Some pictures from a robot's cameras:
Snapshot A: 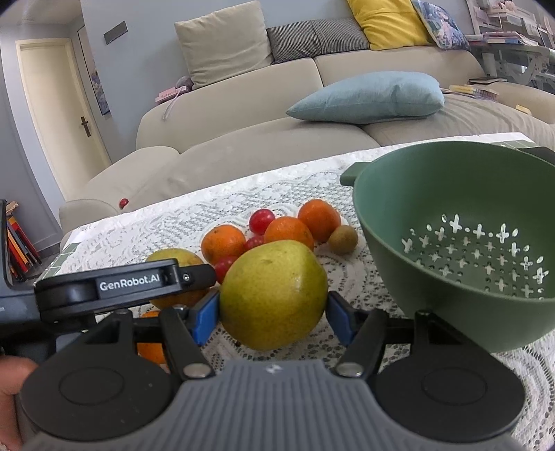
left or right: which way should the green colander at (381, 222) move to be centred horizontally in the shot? Left.
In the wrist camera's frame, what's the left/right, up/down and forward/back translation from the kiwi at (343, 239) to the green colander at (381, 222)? 0.9 inches to the right / 0.5 inches up / 1.5 inches back.
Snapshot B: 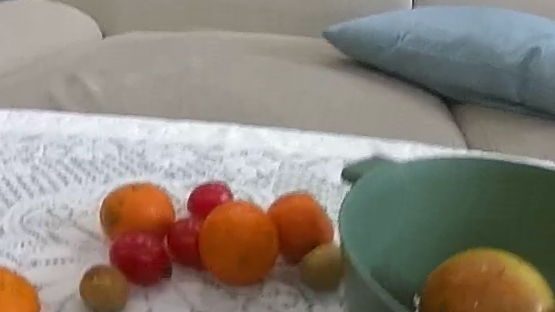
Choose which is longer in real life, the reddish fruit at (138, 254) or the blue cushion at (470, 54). The blue cushion.
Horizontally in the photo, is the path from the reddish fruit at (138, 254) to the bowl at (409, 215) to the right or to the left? Right.
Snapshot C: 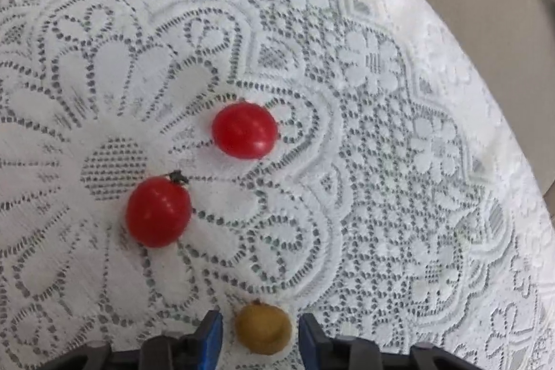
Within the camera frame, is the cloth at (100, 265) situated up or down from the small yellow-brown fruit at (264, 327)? Up.
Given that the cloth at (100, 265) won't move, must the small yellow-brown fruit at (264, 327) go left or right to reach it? Left.
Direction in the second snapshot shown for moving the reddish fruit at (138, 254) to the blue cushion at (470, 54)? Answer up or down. Up.
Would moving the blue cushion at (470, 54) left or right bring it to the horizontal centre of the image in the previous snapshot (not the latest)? Left.
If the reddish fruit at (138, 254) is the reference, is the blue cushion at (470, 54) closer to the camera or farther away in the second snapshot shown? Farther.
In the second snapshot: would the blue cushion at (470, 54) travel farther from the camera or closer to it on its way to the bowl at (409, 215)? Closer.
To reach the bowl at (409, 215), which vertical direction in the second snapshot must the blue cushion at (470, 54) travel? Down.
